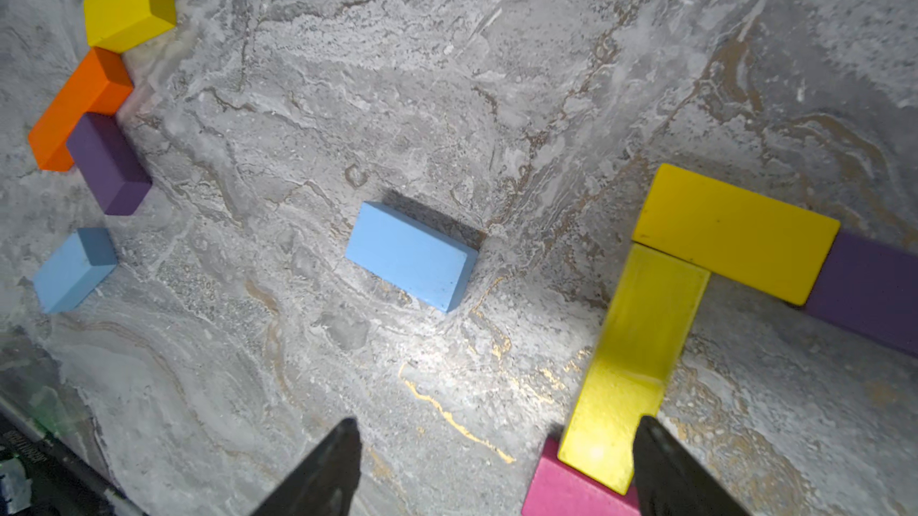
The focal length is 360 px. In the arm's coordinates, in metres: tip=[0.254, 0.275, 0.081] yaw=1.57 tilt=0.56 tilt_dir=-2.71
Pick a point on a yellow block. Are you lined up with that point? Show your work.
Yellow block: pixel (661, 286)
Spot straight below the gripper: (544, 358)
Offset right in the image ≈ 0.048 m
Offset up in the image ≈ 0.034 m
Image right, in the arm's axes = (cos(yaw), sin(yaw)) = (cos(1.57), sin(1.57)) = (0.001, 1.000)
Image up, in the arm's axes = (-sin(yaw), cos(yaw)) = (-1.000, 0.001)
Move = offset right × image right + offset up × image up = 0.048 × (0.001, 1.000) + 0.034 × (-1.000, 0.001) = (-0.034, 0.048) m
Goal = tip + move = (0.254, 0.275) + (-0.034, 0.048) = (0.220, 0.323) m
Length of the move = √((-0.034)² + 0.048²) = 0.059 m
Lined up (within 0.02 m)? 0.059 ≥ 0.02, so no
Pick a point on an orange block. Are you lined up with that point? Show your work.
Orange block: pixel (98, 87)
Spot straight below the gripper: (544, 358)
Offset right in the image ≈ -0.286 m
Offset up in the image ≈ 0.143 m
Image right, in the arm's axes = (cos(yaw), sin(yaw)) = (cos(1.57), sin(1.57)) = (0.001, 1.000)
Image up, in the arm's axes = (-sin(yaw), cos(yaw)) = (-1.000, 0.001)
Move = offset right × image right + offset up × image up = -0.286 × (0.001, 1.000) + 0.143 × (-1.000, 0.001) = (-0.143, -0.286) m
Goal = tip + move = (0.254, 0.275) + (-0.143, -0.286) = (0.111, -0.011) m
Length of the move = √((-0.143)² + (-0.286)²) = 0.320 m
Lined up (within 0.02 m)? 0.320 ≥ 0.02, so no
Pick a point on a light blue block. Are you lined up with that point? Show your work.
Light blue block: pixel (406, 252)
Spot straight below the gripper: (544, 358)
Offset right in the image ≈ -0.062 m
Offset up in the image ≈ 0.045 m
Image right, in the arm's axes = (cos(yaw), sin(yaw)) = (cos(1.57), sin(1.57)) = (0.001, 1.000)
Image up, in the arm's axes = (-sin(yaw), cos(yaw)) = (-1.000, 0.001)
Move = offset right × image right + offset up × image up = -0.062 × (0.001, 1.000) + 0.045 × (-1.000, 0.001) = (-0.045, -0.062) m
Goal = tip + move = (0.254, 0.275) + (-0.045, -0.062) = (0.209, 0.213) m
Length of the move = √((-0.045)² + (-0.062)²) = 0.077 m
Lined up (within 0.02 m)? 0.077 ≥ 0.02, so no
